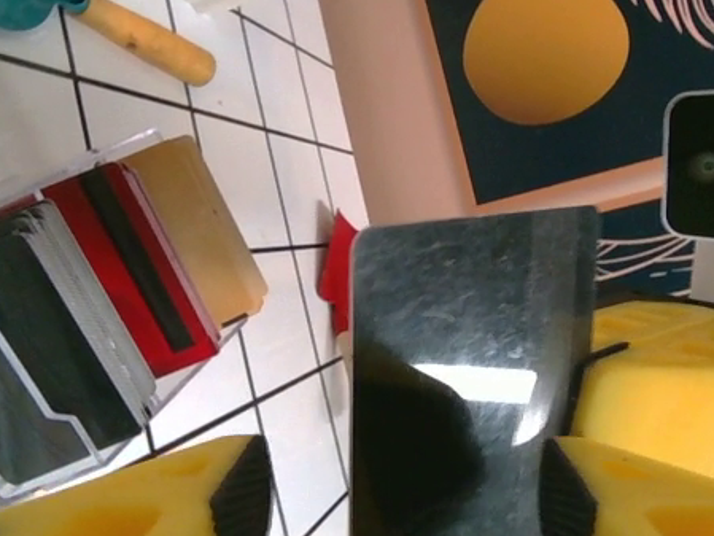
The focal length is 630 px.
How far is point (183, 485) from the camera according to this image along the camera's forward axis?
7.6 centimetres

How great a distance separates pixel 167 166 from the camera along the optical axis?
10.62 inches

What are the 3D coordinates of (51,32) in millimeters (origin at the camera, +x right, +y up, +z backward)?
(-156, 121, -324)

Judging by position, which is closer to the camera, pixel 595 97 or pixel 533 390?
pixel 533 390

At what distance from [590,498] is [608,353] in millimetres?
46

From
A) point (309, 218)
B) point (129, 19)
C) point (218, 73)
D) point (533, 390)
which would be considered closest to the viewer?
point (533, 390)

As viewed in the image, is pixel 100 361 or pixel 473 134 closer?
pixel 100 361

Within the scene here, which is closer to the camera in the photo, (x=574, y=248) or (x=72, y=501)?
(x=72, y=501)

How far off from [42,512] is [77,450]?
0.611 ft

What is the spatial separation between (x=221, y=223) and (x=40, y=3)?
145mm

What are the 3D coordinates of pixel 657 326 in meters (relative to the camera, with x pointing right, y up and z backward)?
(0.067, -0.013, -0.136)

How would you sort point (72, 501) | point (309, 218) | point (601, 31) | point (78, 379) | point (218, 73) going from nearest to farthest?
point (72, 501) → point (78, 379) → point (218, 73) → point (309, 218) → point (601, 31)

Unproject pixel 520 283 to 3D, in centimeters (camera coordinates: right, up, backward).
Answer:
(2.5, -0.2, -9.5)

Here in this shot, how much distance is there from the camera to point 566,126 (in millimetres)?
674

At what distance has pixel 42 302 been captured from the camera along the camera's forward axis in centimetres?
22.3

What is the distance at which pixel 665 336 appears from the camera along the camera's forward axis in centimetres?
12.8

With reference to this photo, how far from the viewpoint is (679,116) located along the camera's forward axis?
17.0cm

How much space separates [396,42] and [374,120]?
9.6 cm

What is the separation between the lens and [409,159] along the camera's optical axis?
2.408 feet

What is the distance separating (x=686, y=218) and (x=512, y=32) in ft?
1.90

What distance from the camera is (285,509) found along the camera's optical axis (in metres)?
0.43

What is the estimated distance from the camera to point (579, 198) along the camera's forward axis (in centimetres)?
67.3

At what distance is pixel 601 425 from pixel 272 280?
385 millimetres
